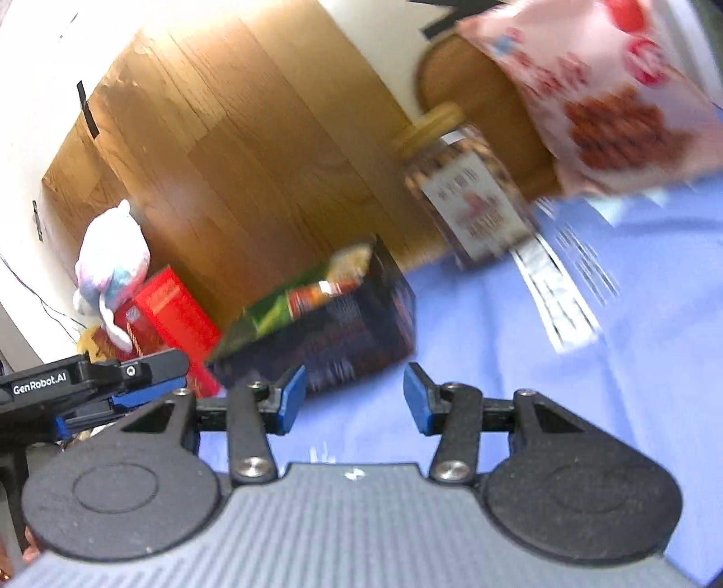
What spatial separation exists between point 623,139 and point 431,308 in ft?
0.739

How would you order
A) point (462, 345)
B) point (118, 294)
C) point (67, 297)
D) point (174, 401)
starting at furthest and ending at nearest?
point (67, 297) → point (118, 294) → point (462, 345) → point (174, 401)

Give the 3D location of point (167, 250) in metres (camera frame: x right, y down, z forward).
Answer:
(-0.304, -0.072, 0.480)

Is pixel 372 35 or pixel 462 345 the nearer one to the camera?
pixel 462 345

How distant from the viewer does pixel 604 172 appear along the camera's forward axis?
0.722ft

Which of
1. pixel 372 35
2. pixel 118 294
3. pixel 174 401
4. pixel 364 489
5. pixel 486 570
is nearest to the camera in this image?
pixel 486 570

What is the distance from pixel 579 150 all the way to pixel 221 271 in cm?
46.9

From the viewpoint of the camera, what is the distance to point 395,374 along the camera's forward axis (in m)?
0.242

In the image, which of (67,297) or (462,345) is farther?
(67,297)

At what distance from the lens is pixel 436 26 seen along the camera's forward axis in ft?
0.855

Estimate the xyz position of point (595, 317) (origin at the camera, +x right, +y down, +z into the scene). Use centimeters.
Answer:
(13.7, 1.3, 15.7)

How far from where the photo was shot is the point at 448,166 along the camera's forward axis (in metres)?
0.245

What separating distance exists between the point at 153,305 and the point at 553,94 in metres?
0.535

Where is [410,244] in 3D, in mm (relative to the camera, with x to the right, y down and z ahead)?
(63, -59, 387)

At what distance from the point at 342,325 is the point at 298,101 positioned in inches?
10.02

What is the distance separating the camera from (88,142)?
0.420 meters

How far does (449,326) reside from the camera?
0.254 meters

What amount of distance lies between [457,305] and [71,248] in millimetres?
791

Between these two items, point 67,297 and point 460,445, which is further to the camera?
point 67,297

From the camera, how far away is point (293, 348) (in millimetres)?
236

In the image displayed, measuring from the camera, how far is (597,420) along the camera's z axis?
0.113 metres

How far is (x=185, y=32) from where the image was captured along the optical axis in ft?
0.957

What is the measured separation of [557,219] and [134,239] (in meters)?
0.552
